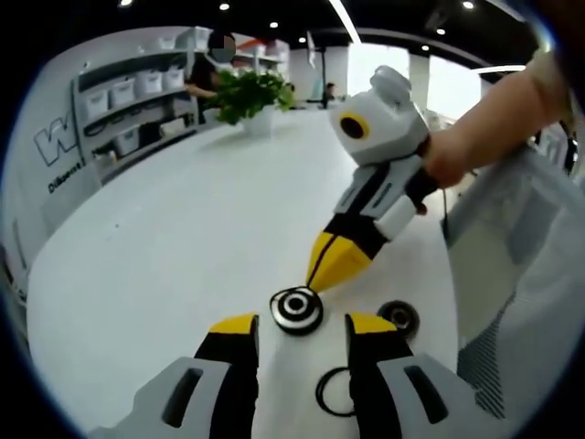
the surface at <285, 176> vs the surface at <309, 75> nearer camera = The surface at <285, 176>.
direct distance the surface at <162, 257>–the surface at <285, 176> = 0.274m.
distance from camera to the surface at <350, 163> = 0.439m.
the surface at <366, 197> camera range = 0.166m.
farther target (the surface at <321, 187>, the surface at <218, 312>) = The surface at <321, 187>.
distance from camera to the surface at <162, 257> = 0.221m.
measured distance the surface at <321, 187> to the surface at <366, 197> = 0.183m.
